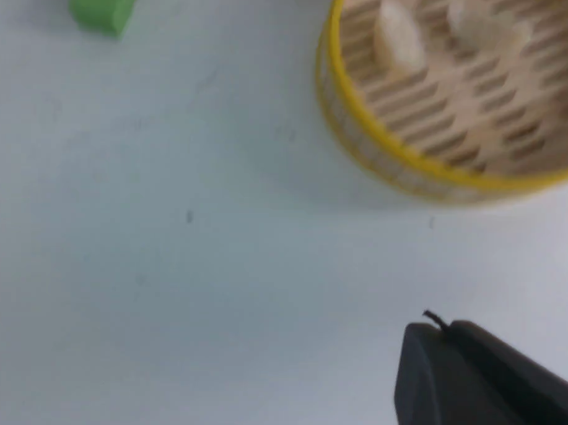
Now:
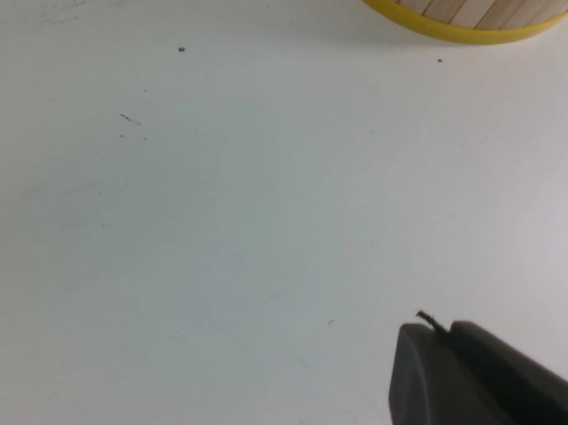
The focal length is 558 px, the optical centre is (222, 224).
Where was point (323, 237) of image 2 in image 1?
[317, 401]
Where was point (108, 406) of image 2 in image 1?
out of view
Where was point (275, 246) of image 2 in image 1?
[275, 409]
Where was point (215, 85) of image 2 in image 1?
[225, 256]
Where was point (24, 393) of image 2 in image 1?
out of view
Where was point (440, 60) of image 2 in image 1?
[434, 225]
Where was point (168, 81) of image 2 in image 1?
[184, 253]
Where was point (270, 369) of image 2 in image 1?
out of view
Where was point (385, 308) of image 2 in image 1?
out of view
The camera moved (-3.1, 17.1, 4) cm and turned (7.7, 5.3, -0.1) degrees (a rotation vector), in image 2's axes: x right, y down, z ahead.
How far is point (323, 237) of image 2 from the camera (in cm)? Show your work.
In image 1: (317, 401)
Lens distortion: small
With the camera's turn undone = (317, 401) rotated by (-7.7, -5.3, 0.1) degrees = (268, 485)
Parallax in y = 485 − 237 = 248 px
Pixels from centre = 485 − 224 = 261 px
Depth = (focal length × move down − pixels from centre × move ahead) / parallax = (558 × 17.1 − 261 × 4) / 248 = (9541.8 − 1044) / 248 = 8497.8 / 248 = 34.3 cm
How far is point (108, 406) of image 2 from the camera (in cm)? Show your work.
In image 1: out of view, so can't triangulate
Depth by eye ≈ 30.6 cm
